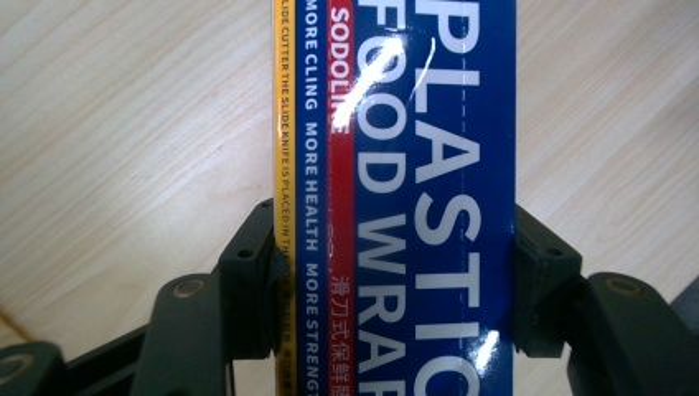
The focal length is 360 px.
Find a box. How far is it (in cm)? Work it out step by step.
Pixel: (394, 68)
Edges: (276, 198), (513, 198)
Size in pixels = 513 − 276 = 237 px
Actual size ≈ 5.3 cm
Distance from the camera = focal length × actual size ÷ size in pixels = 360 × 5.3 ÷ 237 = 8.1 cm
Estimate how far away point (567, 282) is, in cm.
7.3
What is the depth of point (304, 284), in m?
0.08
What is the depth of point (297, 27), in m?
0.08
